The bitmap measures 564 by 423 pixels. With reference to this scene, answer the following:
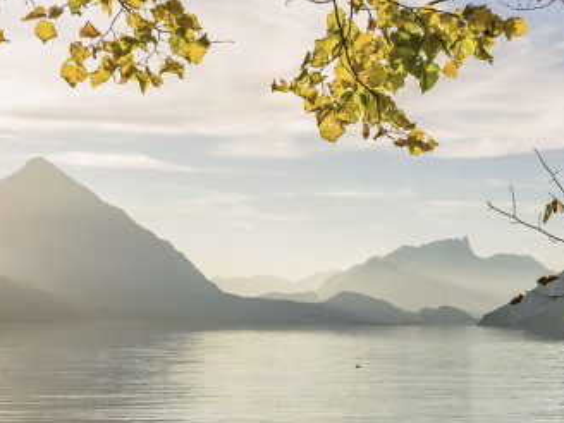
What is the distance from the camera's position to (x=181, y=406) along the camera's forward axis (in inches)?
2600

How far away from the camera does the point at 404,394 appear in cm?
7769

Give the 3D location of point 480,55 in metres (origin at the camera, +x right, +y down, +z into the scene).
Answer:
(1.27, -0.99, 6.44)

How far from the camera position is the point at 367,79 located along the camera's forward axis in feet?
21.8

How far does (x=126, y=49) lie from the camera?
8.07 metres

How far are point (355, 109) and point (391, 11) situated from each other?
87 centimetres

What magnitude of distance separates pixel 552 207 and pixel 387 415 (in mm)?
54691

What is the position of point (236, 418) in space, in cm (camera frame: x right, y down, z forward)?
(-262, 1204, 5808)

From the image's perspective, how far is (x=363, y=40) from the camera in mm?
6638

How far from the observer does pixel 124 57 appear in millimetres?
8137

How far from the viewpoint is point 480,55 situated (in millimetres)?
6437

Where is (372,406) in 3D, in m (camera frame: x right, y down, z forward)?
(6.05, 13.05, 66.43)

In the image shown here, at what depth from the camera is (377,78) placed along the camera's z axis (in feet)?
21.7

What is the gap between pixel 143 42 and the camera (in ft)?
26.1
